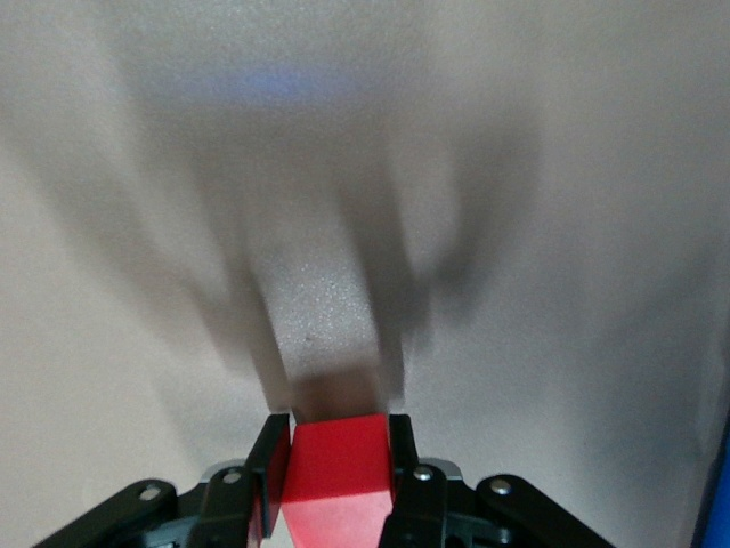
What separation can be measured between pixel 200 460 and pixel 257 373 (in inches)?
1.96

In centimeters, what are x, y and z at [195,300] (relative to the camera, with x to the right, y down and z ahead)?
(-5.5, 0.8, 14.1)

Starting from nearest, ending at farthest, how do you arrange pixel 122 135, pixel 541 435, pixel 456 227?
1. pixel 122 135
2. pixel 456 227
3. pixel 541 435

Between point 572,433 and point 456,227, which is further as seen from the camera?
point 572,433

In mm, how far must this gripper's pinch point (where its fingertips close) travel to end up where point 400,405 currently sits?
26

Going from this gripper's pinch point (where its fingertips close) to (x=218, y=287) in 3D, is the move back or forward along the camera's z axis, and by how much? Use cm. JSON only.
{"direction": "back", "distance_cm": 2.4}

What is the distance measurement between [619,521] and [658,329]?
0.386 feet

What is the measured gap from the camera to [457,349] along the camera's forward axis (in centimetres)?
16.0

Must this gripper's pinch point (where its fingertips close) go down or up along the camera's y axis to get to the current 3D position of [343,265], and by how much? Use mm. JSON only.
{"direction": "up", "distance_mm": 63}

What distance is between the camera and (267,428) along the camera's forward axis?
14.7 cm

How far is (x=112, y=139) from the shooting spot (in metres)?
0.117

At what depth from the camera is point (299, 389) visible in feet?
0.530

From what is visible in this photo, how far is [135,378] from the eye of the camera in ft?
0.502

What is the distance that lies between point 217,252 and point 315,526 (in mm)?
91

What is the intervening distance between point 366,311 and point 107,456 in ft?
0.382

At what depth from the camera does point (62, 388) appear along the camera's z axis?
0.500 feet

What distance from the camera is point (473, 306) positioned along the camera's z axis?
5.99 inches

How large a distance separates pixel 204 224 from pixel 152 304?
0.110 feet

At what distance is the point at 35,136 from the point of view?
0.115 meters

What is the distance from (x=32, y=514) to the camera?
0.586 ft

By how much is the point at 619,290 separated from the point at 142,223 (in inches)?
6.25

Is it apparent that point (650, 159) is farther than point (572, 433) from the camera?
No

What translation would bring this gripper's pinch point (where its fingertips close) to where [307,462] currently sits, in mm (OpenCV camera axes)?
(-9, 3, -17)

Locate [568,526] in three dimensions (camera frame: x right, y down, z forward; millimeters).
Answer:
(43, 53, 93)

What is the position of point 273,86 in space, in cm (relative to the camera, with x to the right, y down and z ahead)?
(-2.5, -5.0, 11.5)

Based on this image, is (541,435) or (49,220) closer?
(49,220)

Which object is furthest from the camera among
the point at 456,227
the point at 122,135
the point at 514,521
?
the point at 456,227
